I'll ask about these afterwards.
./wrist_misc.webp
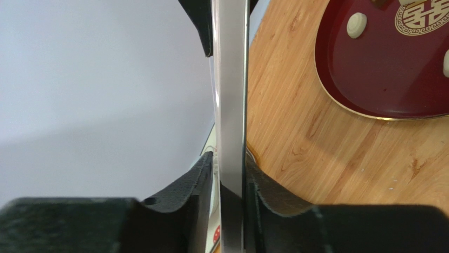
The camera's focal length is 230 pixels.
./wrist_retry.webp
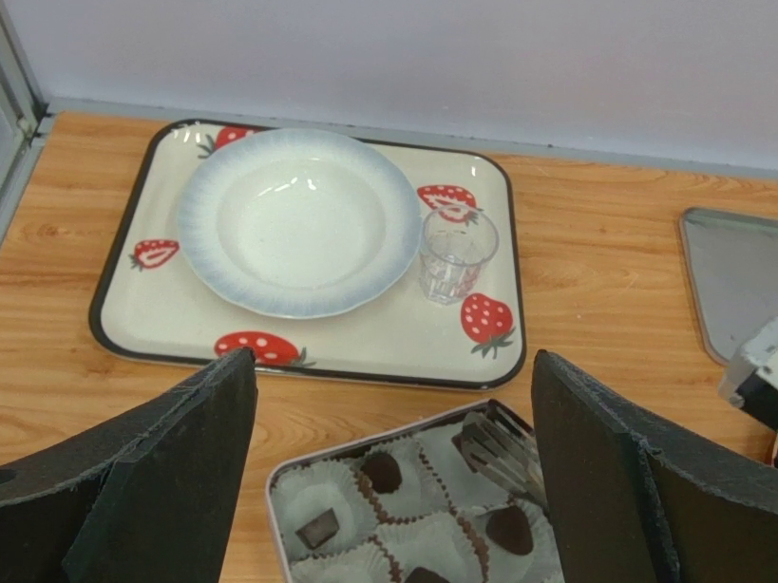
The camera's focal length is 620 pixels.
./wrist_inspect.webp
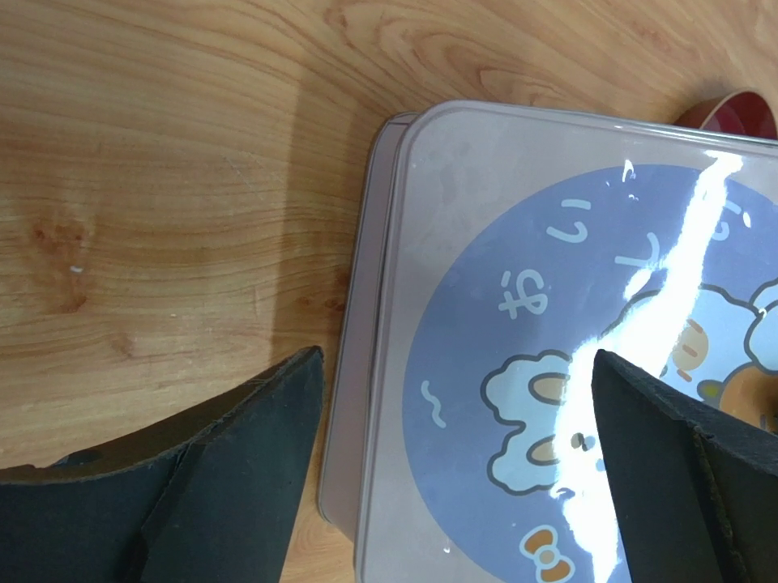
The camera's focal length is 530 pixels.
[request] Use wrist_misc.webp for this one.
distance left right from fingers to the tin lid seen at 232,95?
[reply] Right by 0.3 cm.
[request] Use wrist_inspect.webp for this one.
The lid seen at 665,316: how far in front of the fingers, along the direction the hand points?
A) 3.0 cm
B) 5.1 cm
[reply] A)
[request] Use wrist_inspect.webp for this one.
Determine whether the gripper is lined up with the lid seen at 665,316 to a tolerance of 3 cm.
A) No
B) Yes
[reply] A)
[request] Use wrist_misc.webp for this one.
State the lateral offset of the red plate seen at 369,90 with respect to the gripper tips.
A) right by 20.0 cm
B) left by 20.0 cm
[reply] A)
